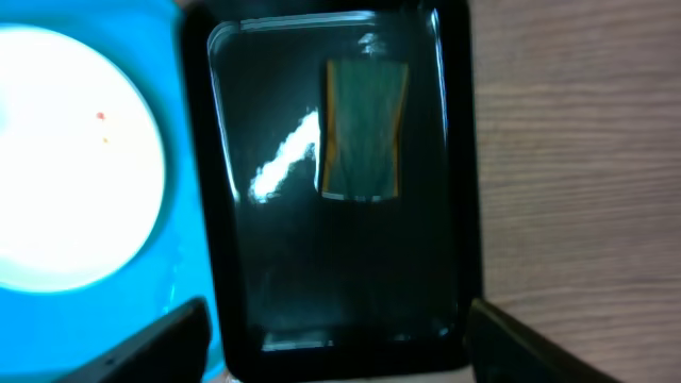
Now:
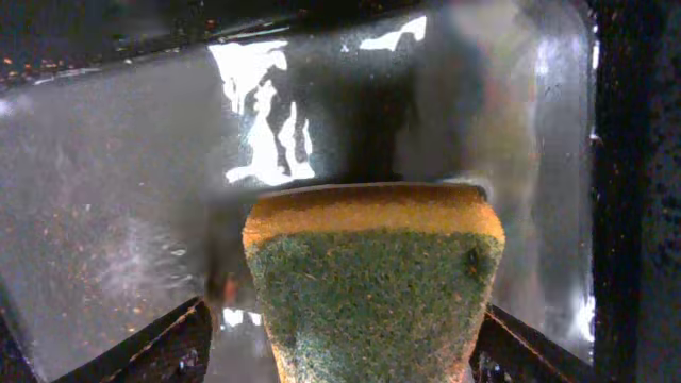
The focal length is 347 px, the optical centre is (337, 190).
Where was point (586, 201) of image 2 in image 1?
[443, 82]
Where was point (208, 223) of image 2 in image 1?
[307, 79]
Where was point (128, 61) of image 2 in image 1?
[291, 17]
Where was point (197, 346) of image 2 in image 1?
on the gripper
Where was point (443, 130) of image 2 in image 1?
[394, 52]
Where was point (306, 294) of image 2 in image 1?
[347, 84]
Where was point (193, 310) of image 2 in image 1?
on the gripper
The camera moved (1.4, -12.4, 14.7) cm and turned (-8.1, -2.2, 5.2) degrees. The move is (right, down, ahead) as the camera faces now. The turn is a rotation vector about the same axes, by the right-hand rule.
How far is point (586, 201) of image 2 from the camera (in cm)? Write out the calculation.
Same point in image 1: (443, 82)
Lens distortion: small
Corrected for the turn = (443, 82) rotated by (8.1, 2.2, -5.2) degrees = (451, 13)
Shift in y = 13 - 201 = -188 px
Pixels from centre = 13 - 190 = -177 px
Depth = (focal length * move down - pixels from centre * move ahead) / shift = (347 * (-12.4) - (-177) * 14.7) / (-188) = (-4302.8 - (-2601.9)) / (-188) = -1700.9 / (-188) = 9.0 cm
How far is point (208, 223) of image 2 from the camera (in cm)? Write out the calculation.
Same point in image 1: (307, 79)
Lens distortion: small
Corrected for the turn = (307, 79) rotated by (8.1, 2.2, -5.2) degrees = (306, 25)
Shift in y = 25 - 223 = -198 px
Pixels from centre = 25 - 190 = -165 px
Depth = (focal length * move down - pixels from centre * move ahead) / shift = (347 * (-12.4) - (-165) * 14.7) / (-198) = (-4302.8 - (-2425.5)) / (-198) = -1877.3 / (-198) = 9.5 cm
